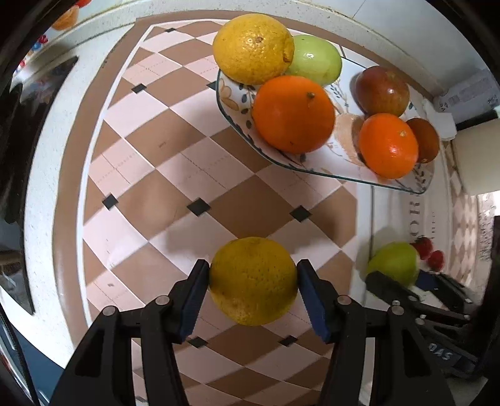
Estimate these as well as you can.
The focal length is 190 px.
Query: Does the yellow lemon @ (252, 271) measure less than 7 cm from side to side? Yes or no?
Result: yes
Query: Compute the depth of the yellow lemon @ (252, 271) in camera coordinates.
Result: around 3.7 in
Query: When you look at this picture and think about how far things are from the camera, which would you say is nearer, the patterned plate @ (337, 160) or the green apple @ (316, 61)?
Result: the green apple
